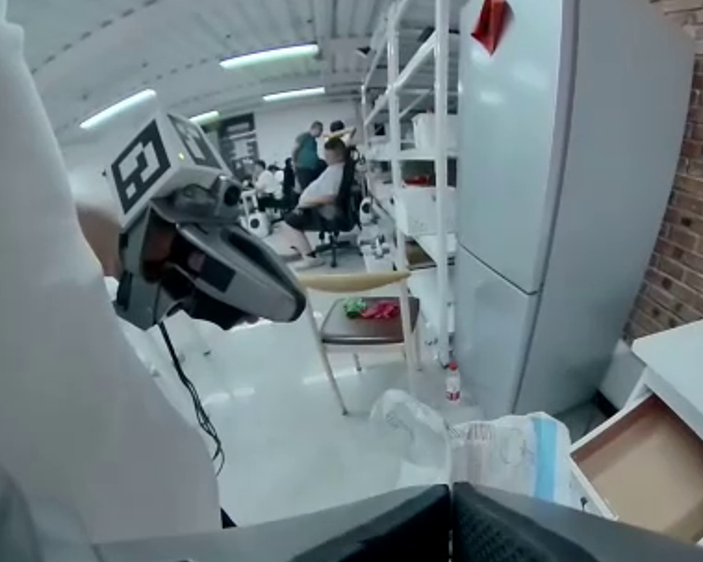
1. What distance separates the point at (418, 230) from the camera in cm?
162.7cm
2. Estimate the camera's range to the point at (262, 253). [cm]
27.4cm
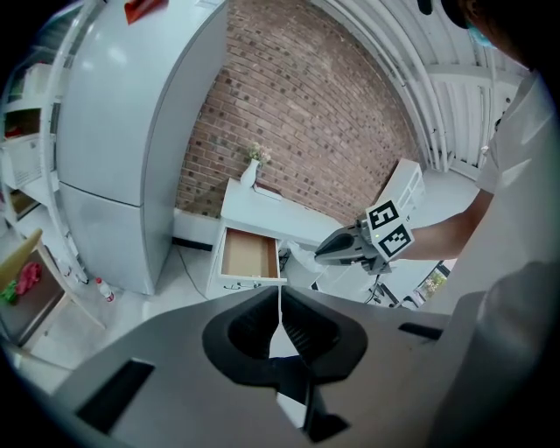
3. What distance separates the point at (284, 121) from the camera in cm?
98.6cm
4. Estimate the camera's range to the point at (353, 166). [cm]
145.4cm
